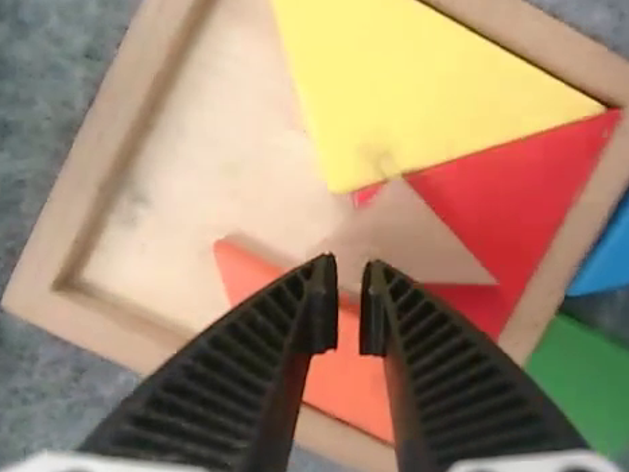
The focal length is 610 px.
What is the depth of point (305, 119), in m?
0.15
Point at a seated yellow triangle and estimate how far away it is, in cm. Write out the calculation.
Location: (404, 92)
Edge pixels: (326, 181), (425, 5)
Size in the image = √((425 − 326)² + (181 − 5)²) = 202 px
True size ≈ 4.9 cm
Depth = focal length × true size / size in the image = 610 × 4.9 / 202 = 14.8 cm
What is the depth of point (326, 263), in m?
0.12
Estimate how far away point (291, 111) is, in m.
0.15
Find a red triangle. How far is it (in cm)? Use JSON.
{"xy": [503, 197], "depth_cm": 15.1}
